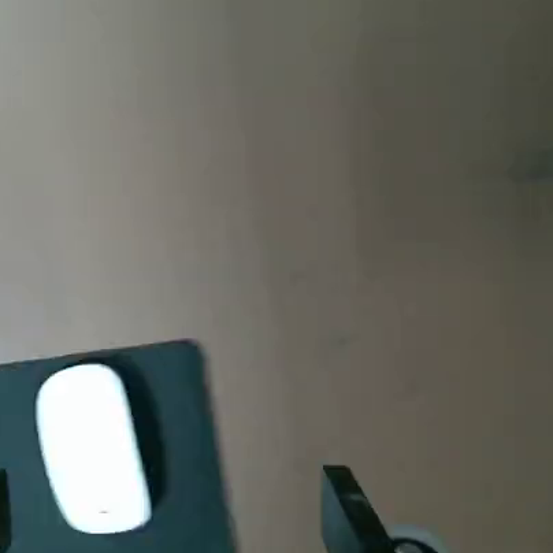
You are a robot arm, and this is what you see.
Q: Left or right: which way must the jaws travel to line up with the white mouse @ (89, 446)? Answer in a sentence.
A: Measured against the claw, the white mouse @ (89, 446) lies left.
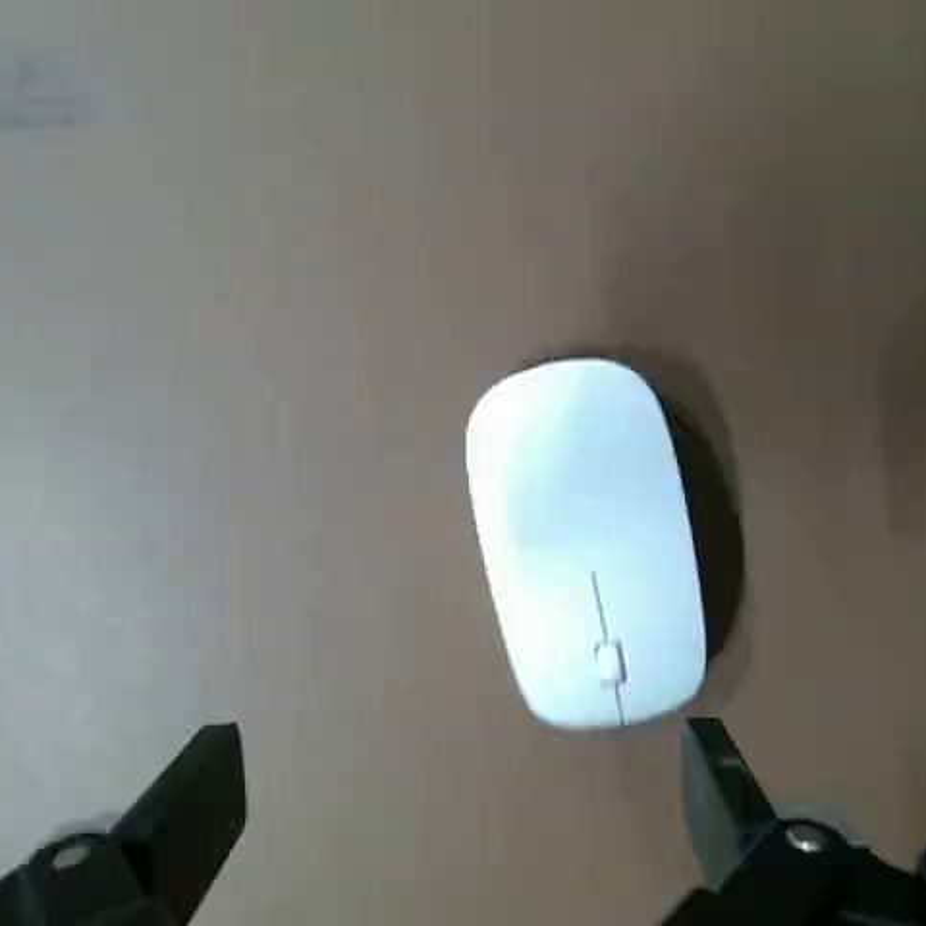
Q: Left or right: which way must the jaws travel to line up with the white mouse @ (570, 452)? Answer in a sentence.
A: Measured against the claw, the white mouse @ (570, 452) lies right.
